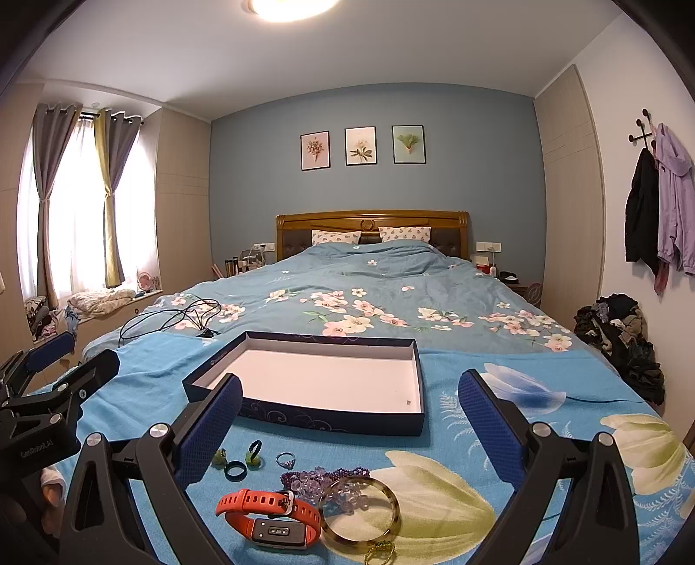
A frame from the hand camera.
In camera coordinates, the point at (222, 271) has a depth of 9.5 feet.
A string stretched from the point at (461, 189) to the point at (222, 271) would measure 8.9 feet.
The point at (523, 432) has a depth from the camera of 0.2 feet.
